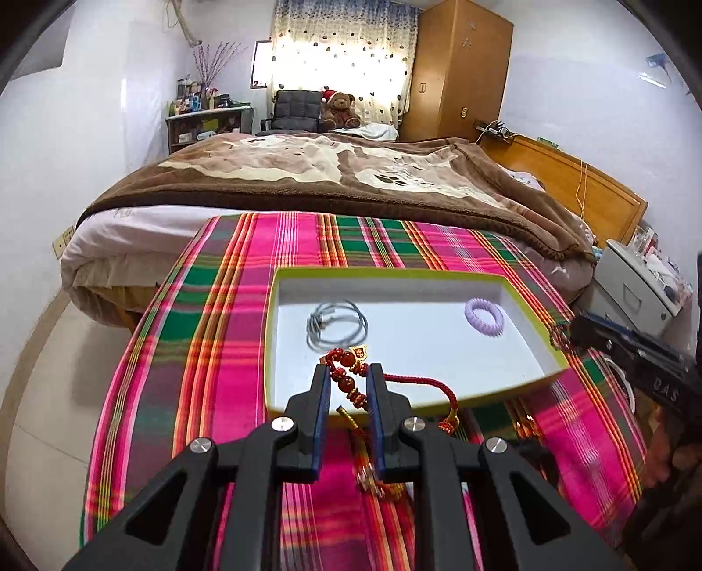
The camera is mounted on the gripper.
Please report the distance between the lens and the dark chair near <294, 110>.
Maybe 194 cm.
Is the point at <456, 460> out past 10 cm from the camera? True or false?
false
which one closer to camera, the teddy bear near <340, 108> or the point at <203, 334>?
It's the point at <203, 334>.
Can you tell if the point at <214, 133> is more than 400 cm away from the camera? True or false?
false
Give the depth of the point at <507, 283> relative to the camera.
I'd say 30 cm.
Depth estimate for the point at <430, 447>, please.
The depth is 6 cm.
